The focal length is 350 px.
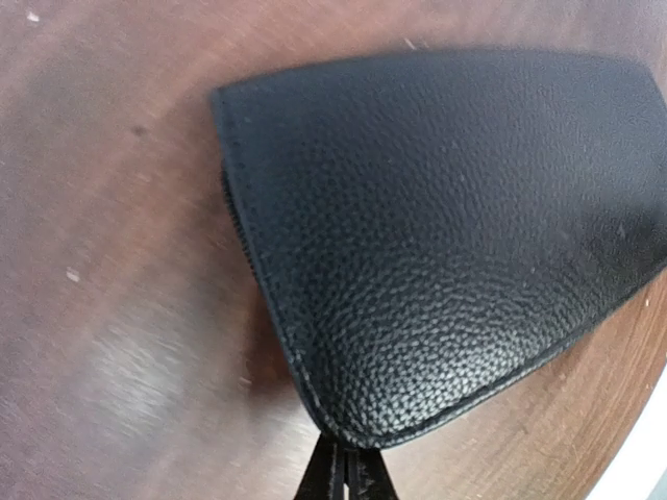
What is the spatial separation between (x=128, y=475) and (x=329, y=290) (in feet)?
0.379

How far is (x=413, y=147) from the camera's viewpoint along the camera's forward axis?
0.088 m

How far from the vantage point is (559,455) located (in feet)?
0.497

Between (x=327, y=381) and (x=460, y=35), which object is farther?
(x=460, y=35)

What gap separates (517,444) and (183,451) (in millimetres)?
150

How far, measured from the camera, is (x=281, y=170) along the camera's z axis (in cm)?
8.2

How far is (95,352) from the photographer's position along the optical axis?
0.099 m

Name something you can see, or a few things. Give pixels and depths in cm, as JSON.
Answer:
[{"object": "pouch", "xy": [449, 229], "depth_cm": 8.7}]

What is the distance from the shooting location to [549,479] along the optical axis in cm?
15.2

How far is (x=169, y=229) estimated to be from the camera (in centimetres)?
10.4

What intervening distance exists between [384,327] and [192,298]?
0.212ft

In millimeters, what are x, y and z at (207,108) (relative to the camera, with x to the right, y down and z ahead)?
(-45, -50, 104)

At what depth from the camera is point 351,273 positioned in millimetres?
80

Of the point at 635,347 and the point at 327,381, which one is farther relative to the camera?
the point at 635,347

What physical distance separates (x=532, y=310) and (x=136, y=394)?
0.130 m

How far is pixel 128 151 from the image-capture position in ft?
0.323

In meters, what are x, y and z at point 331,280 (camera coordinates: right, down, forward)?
(-0.002, 0.005, 0.080)

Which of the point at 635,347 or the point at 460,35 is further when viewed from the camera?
the point at 635,347
